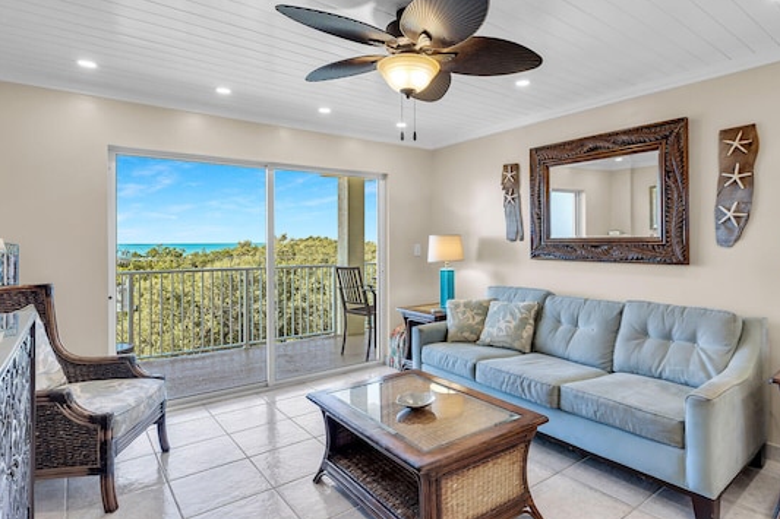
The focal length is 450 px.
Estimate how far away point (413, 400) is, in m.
2.361
